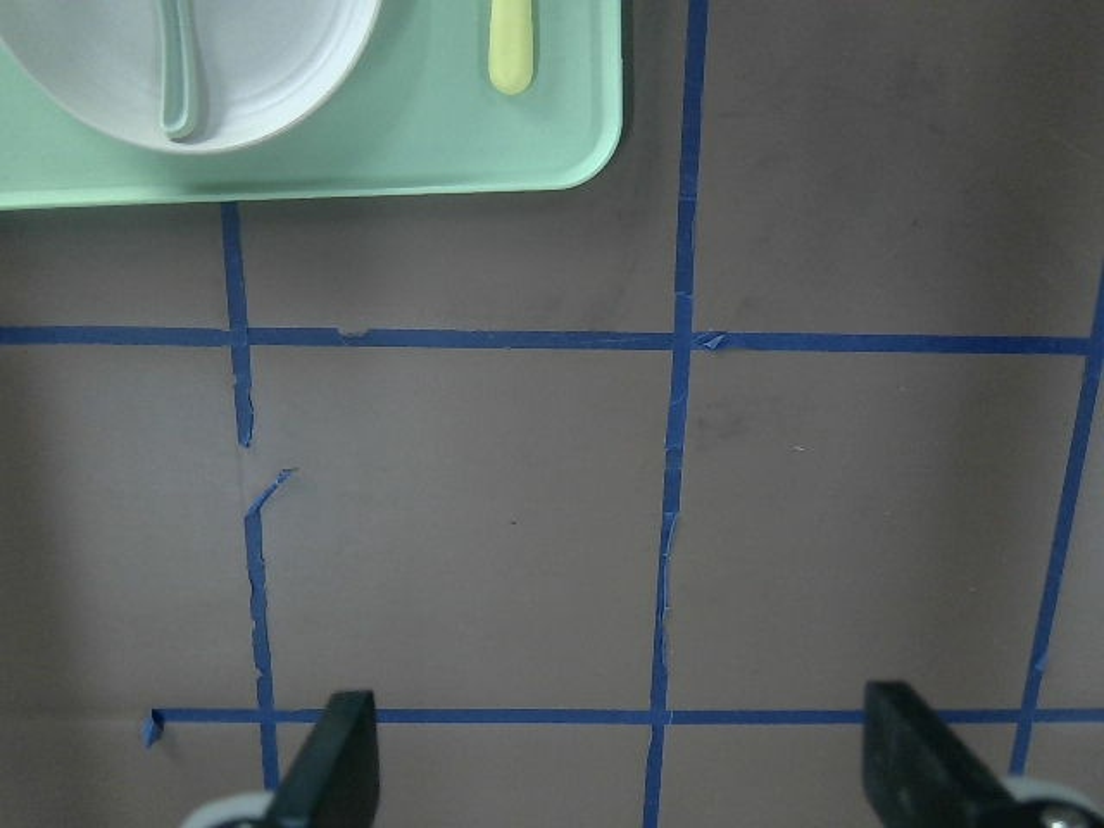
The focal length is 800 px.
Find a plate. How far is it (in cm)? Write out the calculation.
Pixel: (261, 71)
Opposite edges: (30, 77), (345, 77)
Apparent size = 345 - 30 = 315 px
Actual size ≈ 14.8 cm
Distance = focal length * actual size / apparent size = 800 * 14.8 / 315 = 37.6 cm
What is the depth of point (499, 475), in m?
0.458
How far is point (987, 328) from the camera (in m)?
0.444
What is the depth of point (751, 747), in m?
0.506
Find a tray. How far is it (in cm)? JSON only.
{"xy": [433, 164], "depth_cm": 41.3}
